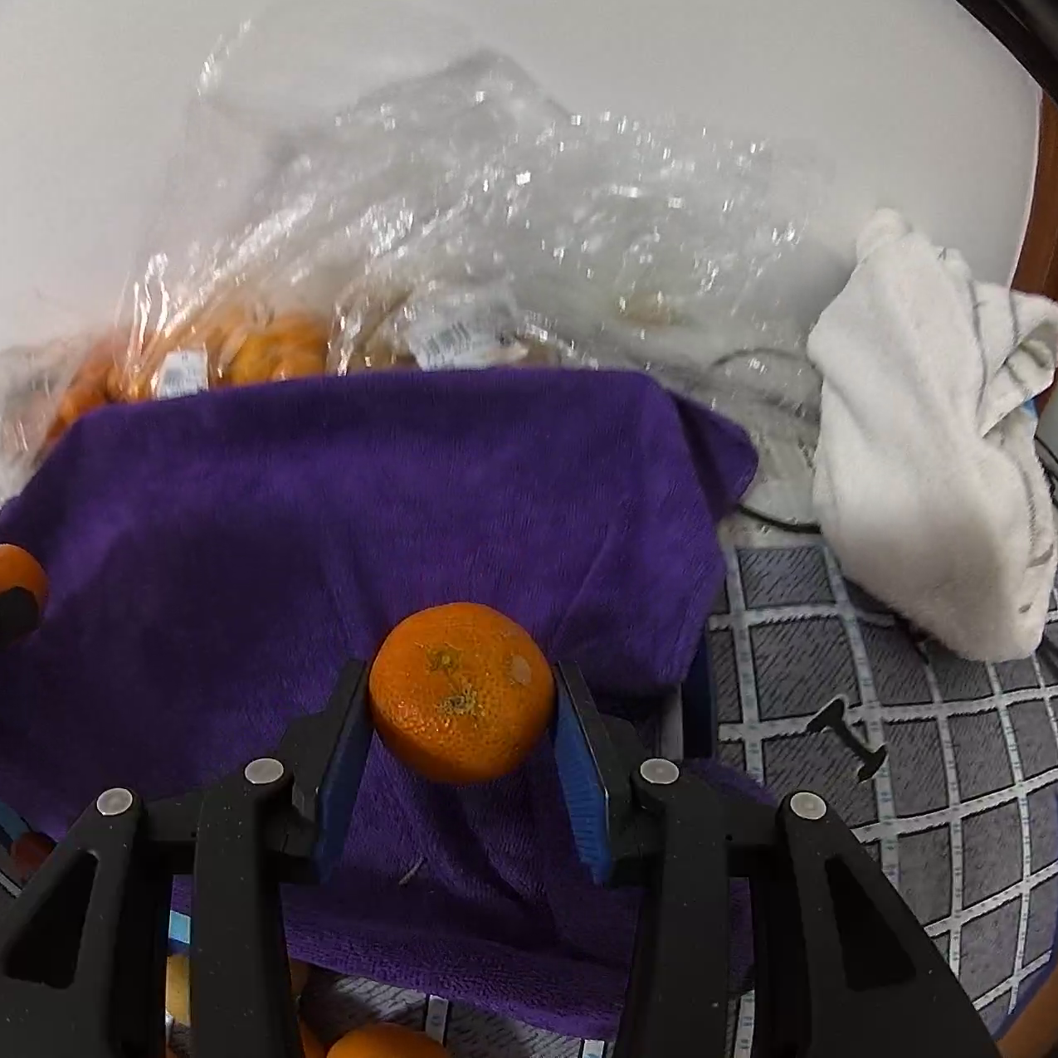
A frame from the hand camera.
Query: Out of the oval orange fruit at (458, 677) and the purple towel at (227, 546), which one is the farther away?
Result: The purple towel.
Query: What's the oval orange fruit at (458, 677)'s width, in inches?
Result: 1.5 in.
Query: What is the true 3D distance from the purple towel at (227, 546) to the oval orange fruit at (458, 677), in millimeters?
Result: 150 mm.
